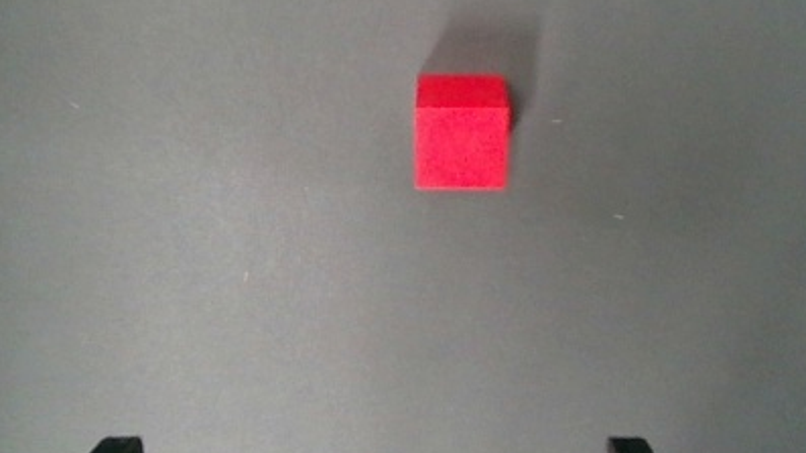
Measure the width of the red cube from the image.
roughly 3.4 cm

